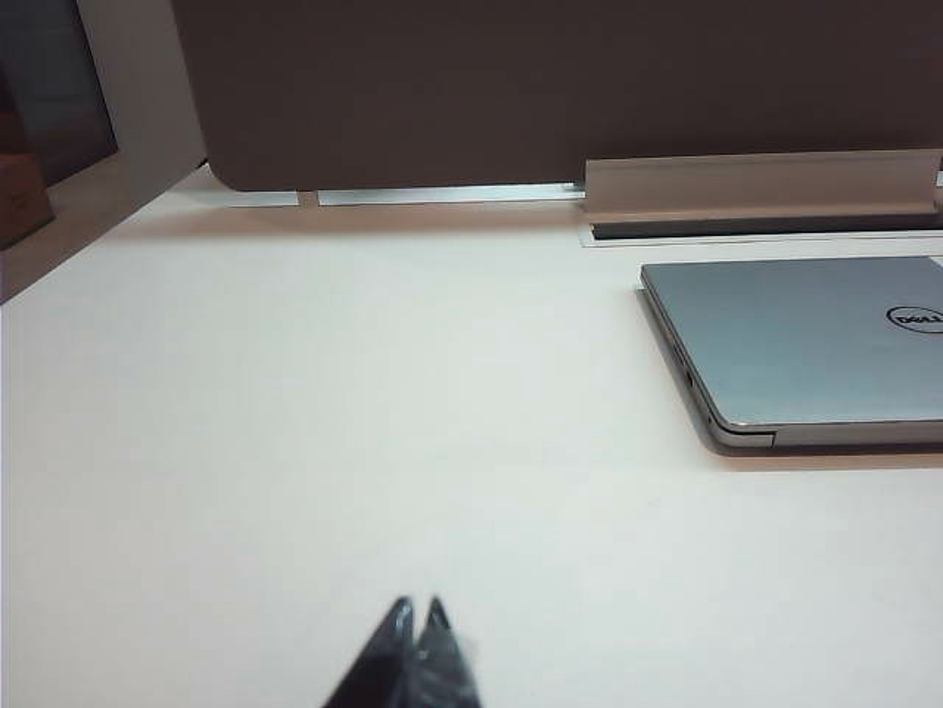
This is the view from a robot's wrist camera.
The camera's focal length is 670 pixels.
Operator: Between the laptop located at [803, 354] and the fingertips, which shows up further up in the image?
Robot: the laptop located at [803, 354]
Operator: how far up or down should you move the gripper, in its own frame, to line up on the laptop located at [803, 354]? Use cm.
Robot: 11.7 cm down
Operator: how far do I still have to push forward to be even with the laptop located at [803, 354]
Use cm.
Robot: roughly 29.4 cm
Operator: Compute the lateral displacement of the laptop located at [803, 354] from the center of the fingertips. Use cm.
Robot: 20.0 cm to the right
